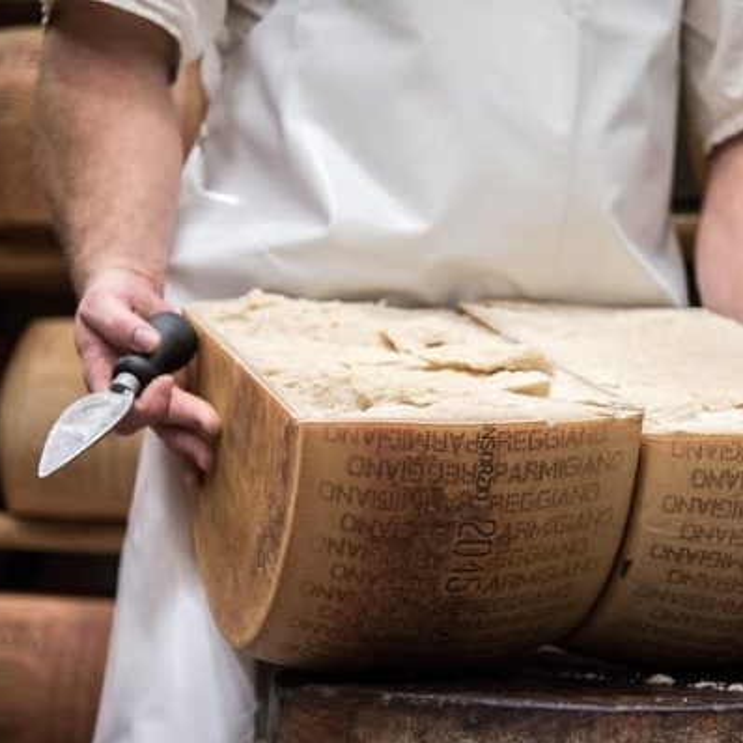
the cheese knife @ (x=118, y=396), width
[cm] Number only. 3.4
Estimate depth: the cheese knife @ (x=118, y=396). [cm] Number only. 163.0
